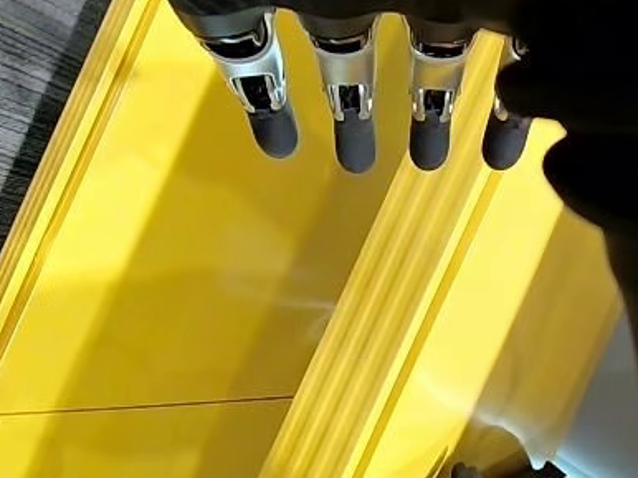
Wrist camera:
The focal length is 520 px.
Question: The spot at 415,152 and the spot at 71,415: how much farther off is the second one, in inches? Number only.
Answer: 11.8

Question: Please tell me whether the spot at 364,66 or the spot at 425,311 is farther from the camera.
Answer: spot at 425,311

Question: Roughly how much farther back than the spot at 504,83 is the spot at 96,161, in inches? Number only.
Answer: 13.7

